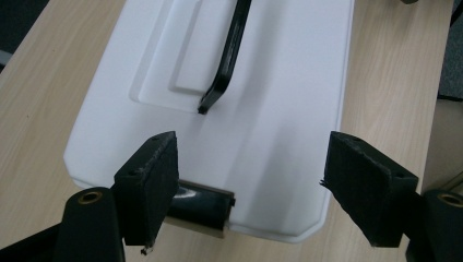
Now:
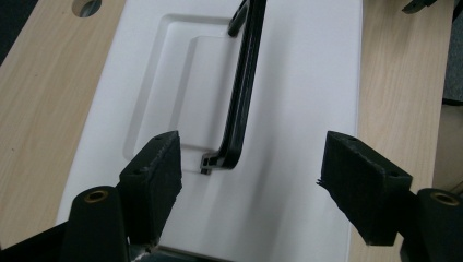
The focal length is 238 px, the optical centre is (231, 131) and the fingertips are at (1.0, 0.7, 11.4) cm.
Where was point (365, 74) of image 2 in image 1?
[364, 59]
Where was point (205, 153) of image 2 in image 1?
[203, 96]
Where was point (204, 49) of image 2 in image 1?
[208, 7]
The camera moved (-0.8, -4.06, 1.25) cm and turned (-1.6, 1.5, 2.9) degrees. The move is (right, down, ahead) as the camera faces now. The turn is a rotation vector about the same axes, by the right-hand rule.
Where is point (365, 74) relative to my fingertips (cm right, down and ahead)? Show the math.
Same point in image 1: (364, 59)
Lens distortion: small
Corrected for the turn = (364, 59) rotated by (1.6, -1.5, -2.9) degrees = (353, 46)
Parallax in y = 46 - 74 = -28 px
Pixels from centre = 46 - 131 = -85 px
Depth = (focal length * move down - pixels from centre * move ahead) / parallax = (238 * (-4.06) - (-85) * 1.25) / (-28) = (-966.28 - (-106.25)) / (-28) = -860.03 / (-28) = 30.7 cm
Right of the camera = (x - centre x) * depth / focal length = (365 - 231) * 30.7 / 238 = 17.3 cm
Down from the camera = (y - centre y) * depth / focal length = (74 - 131) * 30.7 / 238 = -7.4 cm
From the fingertips = (right, down, depth) - fingertips = (17.3, -7.4, 30.7) - (1.0, 0.7, 11.4) = (16.3, -8.1, 19.3) cm
Between the fingers? no
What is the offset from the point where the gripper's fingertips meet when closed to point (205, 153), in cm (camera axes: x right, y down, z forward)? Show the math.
Same point in image 1: (203, 96)
Lens distortion: small
Corrected for the turn = (203, 96) rotated by (1.6, -1.5, -2.9) degrees = (195, 91)
Parallax in y = 91 - 153 = -62 px
Pixels from centre = 91 - 131 = -40 px
Depth = (focal length * move down - pixels from centre * move ahead) / parallax = (238 * (-4.06) - (-40) * 1.25) / (-62) = (-966.28 - (-50)) / (-62) = -916.28 / (-62) = 14.8 cm
Right of the camera = (x - centre x) * depth / focal length = (205 - 231) * 14.8 / 238 = -1.6 cm
Down from the camera = (y - centre y) * depth / focal length = (153 - 131) * 14.8 / 238 = 1.4 cm
From the fingertips = (right, down, depth) - fingertips = (-1.6, 1.4, 14.8) - (1.0, 0.7, 11.4) = (-2.6, 0.7, 3.4) cm
Between the fingers? no
